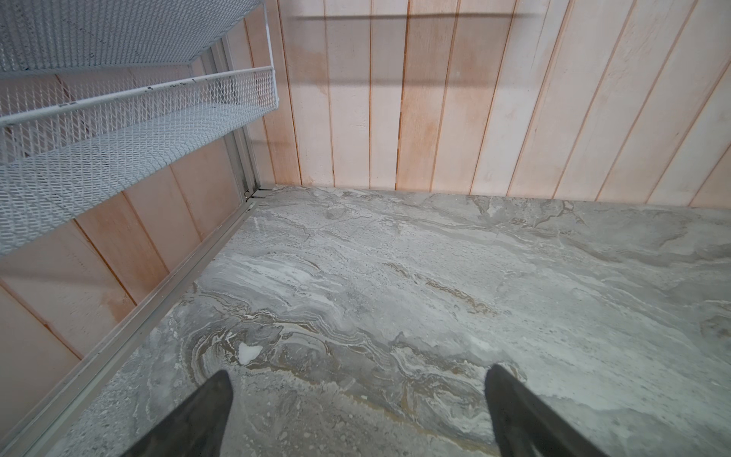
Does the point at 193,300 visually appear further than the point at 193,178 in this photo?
No

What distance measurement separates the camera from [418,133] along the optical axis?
43.5 centimetres

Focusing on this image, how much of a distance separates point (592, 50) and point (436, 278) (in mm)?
371

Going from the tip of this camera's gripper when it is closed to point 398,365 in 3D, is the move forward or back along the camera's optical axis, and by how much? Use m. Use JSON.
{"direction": "forward", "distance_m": 0.117}

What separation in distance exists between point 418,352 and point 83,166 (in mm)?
254

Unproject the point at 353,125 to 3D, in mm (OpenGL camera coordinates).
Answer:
(-9, 178, -444)

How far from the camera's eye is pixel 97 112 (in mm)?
142

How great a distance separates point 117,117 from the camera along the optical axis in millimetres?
155

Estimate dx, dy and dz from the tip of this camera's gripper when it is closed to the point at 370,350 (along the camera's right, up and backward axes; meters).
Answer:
(0.011, -0.043, -0.127)

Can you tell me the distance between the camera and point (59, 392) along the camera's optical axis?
24.4cm

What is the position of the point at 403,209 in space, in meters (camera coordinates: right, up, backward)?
(0.070, 0.037, -0.401)

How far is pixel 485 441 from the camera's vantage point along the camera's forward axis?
17.0 cm

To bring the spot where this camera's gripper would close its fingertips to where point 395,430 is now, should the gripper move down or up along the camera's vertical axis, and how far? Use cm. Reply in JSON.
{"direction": "down", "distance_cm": 7.5}

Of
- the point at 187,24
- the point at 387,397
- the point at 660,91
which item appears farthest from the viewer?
the point at 660,91

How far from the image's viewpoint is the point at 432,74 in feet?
1.28

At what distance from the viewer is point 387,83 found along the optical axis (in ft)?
1.33

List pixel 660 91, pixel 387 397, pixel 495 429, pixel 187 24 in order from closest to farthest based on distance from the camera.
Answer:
pixel 495 429 → pixel 387 397 → pixel 187 24 → pixel 660 91

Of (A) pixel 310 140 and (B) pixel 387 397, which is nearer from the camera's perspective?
(B) pixel 387 397

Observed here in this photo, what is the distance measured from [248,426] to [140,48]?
33.4 cm

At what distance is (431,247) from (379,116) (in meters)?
0.23

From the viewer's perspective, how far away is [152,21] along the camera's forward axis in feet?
0.71

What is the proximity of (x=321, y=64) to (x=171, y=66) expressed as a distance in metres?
0.20

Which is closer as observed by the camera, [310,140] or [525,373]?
[525,373]

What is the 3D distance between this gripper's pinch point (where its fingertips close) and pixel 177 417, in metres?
0.06

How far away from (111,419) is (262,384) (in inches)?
4.19

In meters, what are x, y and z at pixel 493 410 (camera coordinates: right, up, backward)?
(0.047, -0.057, -0.089)

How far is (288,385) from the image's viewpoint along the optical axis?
0.20 metres
